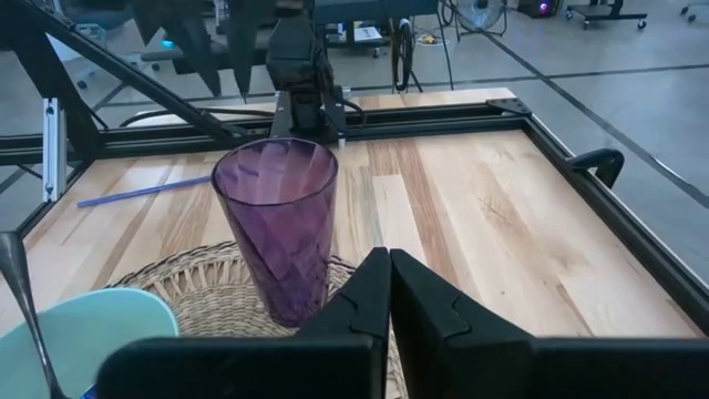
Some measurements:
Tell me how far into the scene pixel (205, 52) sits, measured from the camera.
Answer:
28.2 cm
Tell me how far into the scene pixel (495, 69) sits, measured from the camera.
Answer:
313.4 cm
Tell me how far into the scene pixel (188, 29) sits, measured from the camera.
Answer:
27.9 cm
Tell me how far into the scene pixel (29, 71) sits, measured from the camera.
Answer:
48.6 cm
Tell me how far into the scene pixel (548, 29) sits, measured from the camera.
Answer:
399.0 cm
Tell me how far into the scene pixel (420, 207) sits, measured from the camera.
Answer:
45.7 cm
